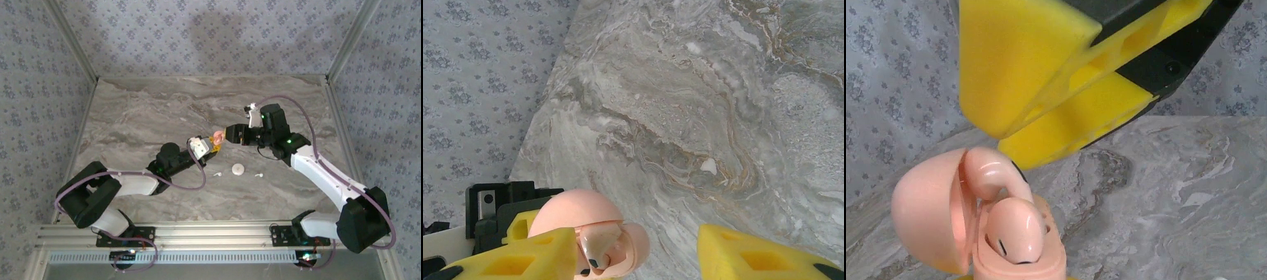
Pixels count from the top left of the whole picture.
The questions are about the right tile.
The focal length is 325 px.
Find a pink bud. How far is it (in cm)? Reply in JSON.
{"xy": [1015, 230], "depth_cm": 6.6}
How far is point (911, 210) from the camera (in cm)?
6.6
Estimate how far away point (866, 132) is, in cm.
58.7
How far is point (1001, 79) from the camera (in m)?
0.074
